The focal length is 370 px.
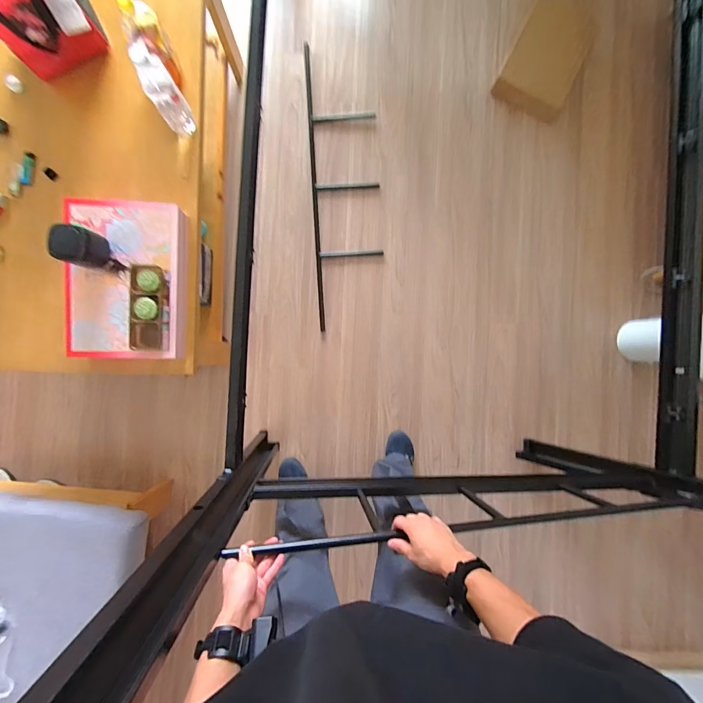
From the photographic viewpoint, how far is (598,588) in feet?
4.63

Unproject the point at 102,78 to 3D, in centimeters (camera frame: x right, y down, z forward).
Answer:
(-65.1, -71.4, 96.1)

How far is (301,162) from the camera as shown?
4.682 feet

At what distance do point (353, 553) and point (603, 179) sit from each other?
179.9cm

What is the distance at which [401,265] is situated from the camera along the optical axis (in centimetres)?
143.7

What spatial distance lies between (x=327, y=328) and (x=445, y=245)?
22.05 inches

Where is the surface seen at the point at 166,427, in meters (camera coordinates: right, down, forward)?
(-0.719, 0.295, 1.425)

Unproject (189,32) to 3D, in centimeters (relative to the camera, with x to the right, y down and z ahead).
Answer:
(-43.2, -84.9, 97.8)

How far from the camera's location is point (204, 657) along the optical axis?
1.626ft

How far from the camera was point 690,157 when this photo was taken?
105.5cm

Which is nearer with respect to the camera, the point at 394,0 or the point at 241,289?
the point at 241,289

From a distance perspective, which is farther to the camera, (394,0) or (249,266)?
(394,0)

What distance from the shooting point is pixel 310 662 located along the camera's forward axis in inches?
14.06

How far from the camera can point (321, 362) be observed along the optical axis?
1.42m

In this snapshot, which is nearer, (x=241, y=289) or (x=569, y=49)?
(x=241, y=289)

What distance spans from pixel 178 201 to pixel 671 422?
4.849 feet

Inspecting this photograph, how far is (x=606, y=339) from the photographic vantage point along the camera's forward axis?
1.45 meters

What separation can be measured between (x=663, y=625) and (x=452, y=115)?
2.11 metres

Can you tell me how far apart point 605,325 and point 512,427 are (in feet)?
1.81

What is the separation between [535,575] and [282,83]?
2.15 meters

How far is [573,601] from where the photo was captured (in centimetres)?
141.3
